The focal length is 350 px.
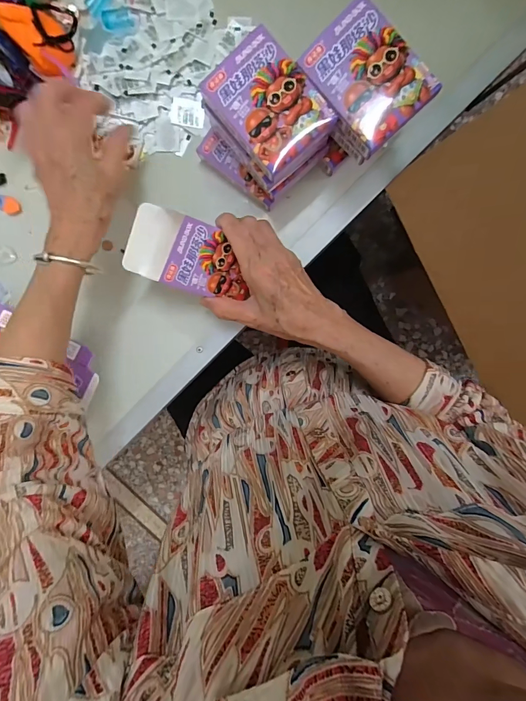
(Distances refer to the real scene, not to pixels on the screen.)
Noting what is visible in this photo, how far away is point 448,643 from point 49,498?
0.261 m

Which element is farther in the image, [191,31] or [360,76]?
[191,31]

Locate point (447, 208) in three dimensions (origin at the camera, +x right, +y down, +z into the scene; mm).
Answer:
(231, -178, 440)

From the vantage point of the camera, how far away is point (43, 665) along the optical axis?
0.178 meters

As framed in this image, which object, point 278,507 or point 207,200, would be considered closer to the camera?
point 278,507

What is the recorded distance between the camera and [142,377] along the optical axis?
409 mm

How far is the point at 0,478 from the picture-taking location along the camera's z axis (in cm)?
25.2

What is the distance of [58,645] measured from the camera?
0.185 metres

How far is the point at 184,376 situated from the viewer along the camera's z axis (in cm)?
40.6

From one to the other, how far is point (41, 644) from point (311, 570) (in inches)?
5.90

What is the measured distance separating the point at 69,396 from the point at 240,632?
22.4 cm

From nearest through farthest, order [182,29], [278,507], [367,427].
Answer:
[278,507], [367,427], [182,29]

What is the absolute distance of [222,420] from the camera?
1.409 ft

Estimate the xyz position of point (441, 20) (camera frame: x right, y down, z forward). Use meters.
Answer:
(0.200, -0.369, 0.393)

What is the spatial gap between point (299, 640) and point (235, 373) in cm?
36.0

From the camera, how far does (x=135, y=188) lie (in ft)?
1.251

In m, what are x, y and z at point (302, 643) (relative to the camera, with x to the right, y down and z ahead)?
(0.020, 0.151, 0.181)

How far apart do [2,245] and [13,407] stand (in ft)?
0.764

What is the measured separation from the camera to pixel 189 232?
307 mm

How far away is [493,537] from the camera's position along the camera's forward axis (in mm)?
213

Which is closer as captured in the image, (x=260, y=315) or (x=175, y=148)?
(x=260, y=315)

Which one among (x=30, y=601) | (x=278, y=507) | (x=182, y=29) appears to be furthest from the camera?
(x=182, y=29)

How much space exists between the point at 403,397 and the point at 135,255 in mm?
292
